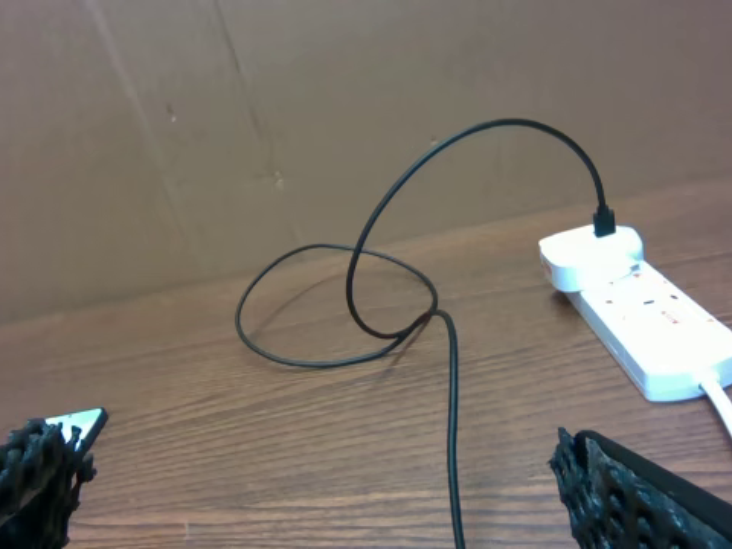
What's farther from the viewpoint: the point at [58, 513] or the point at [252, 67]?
The point at [252, 67]

